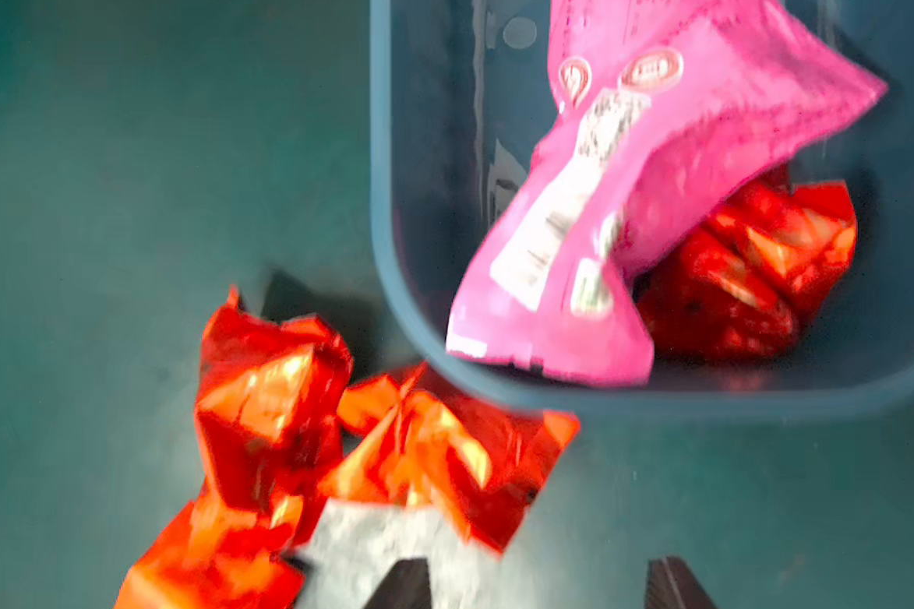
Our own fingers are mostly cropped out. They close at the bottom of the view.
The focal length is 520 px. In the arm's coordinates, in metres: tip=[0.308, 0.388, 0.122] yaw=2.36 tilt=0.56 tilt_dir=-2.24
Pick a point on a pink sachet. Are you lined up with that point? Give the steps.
Pink sachet: at (732, 86)
Spot straight below the gripper: (541, 493)
Error right in the image ≈ 0.048 m
Error up in the image ≈ 0.106 m
Image right, in the arm's axes = (cos(yaw), sin(yaw)) = (cos(2.36), sin(2.36)) = (-0.710, 0.704)
Image up, in the arm's axes = (-sin(yaw), cos(yaw)) = (-0.704, -0.710)
Move = error right × image right + error up × image up = 0.048 × (-0.710, 0.704) + 0.106 × (-0.704, -0.710) = (-0.109, -0.041) m
Target = tip + move = (0.308, 0.388) + (-0.109, -0.041) = (0.199, 0.347) m
Length of the move = √((-0.109)² + (-0.041)²) = 0.116 m
Lined up (within 0.02 m)? 0.116 ≥ 0.02, so no
